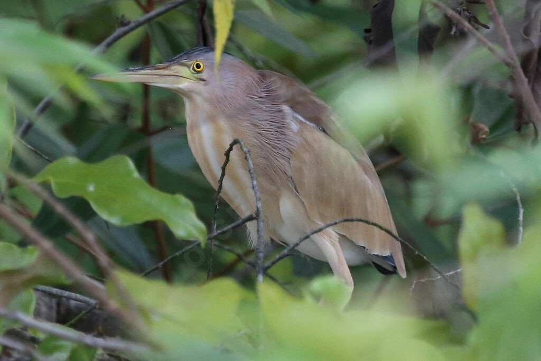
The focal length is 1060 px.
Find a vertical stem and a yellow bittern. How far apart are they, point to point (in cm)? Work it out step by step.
Vertical stem: at (150, 158), depth ≈ 62.7 cm
Yellow bittern: at (280, 158), depth ≈ 59.3 cm
Difference in the image plane ≈ 7.7 cm
Depth difference = 62.7 - 59.3 = 3.4 cm
Straight-line distance = sqrt(difference in the image plane^2 + depth difference^2) = sqrt(7.7^2 + 3.4^2) = 8.4 cm
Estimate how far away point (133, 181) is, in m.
0.41
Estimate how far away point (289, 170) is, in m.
0.59
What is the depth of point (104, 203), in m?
0.40
